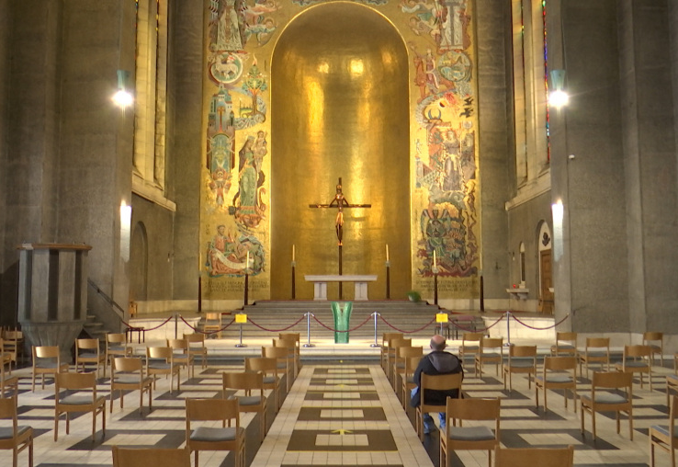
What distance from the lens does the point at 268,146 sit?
79.6 ft

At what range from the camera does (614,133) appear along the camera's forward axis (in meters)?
16.0

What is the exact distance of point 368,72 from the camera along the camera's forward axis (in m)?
27.0

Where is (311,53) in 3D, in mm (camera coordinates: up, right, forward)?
(7241, -1094, 26763)

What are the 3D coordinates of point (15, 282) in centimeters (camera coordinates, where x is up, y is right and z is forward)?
(-110, -724, 1483)

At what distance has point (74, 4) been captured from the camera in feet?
53.5

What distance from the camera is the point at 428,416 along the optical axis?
7.11m

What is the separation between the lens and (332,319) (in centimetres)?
1934

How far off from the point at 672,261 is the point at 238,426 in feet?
41.2

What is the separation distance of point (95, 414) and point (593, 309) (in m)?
12.3

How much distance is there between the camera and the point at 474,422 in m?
7.88

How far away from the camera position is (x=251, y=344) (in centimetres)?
1591

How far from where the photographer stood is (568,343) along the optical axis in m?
16.7

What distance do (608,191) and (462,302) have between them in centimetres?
890

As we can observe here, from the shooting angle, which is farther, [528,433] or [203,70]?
[203,70]

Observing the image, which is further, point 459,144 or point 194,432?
point 459,144

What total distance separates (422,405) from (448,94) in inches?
754

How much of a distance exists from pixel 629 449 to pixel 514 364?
3804 millimetres

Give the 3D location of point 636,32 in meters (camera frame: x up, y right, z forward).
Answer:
(4.61, 6.83, 15.28)

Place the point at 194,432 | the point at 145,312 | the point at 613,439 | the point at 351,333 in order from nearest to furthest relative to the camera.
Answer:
1. the point at 194,432
2. the point at 613,439
3. the point at 351,333
4. the point at 145,312

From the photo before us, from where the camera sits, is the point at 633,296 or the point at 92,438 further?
the point at 633,296

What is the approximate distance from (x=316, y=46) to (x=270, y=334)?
13.4m

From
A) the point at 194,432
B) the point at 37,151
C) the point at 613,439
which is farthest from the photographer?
the point at 37,151
